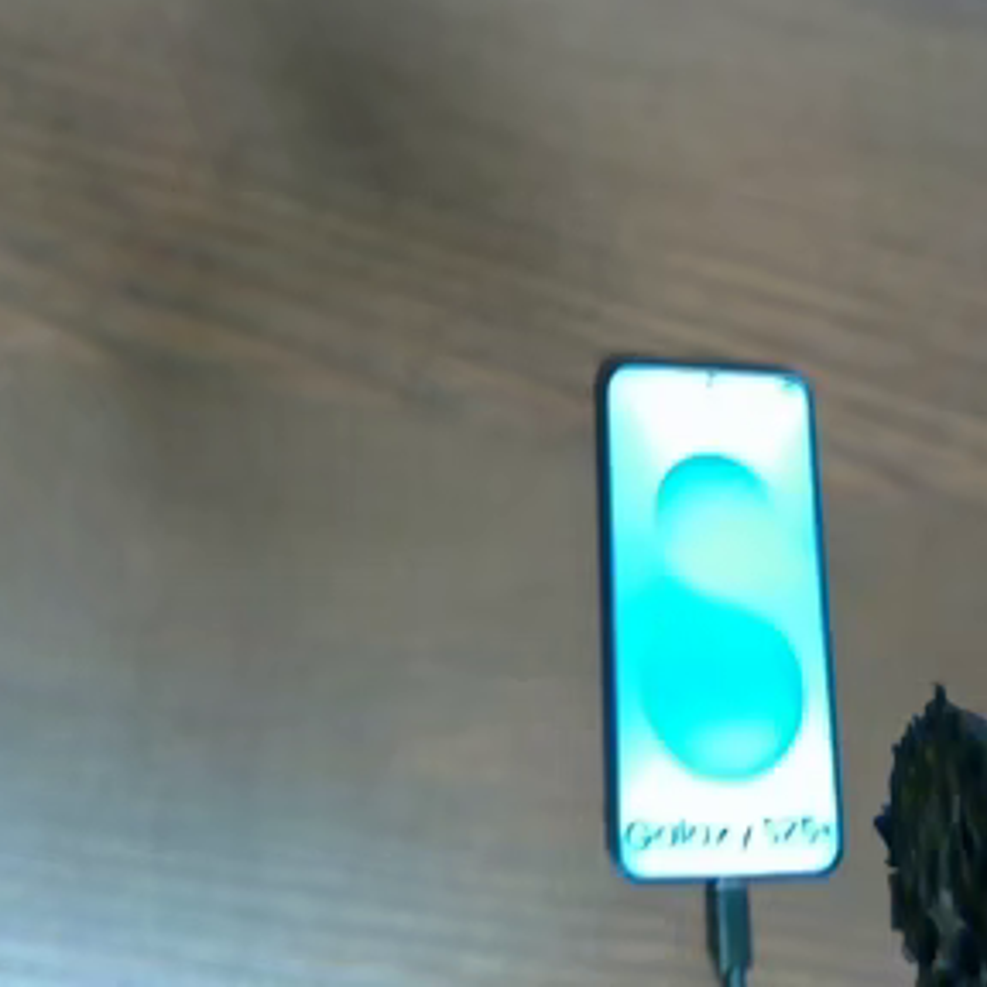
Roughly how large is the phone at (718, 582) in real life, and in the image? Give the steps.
Physical span ≈ 15.9 cm
Opposite edges: (713, 366), (726, 876)
Span in pixels = sqrt((726 - 713)^2 + (876 - 366)^2) = 510 px
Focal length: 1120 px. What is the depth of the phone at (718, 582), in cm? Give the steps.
Distance = focal length * physical span / span in pixels = 1120 * 15.9 / 510 = 34.9 cm
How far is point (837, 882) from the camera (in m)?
0.348
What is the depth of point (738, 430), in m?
0.368
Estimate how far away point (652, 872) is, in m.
0.330
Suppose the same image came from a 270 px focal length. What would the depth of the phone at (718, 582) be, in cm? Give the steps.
Distance = focal length * physical span / span in pixels = 270 * 15.9 / 510 = 8.4 cm
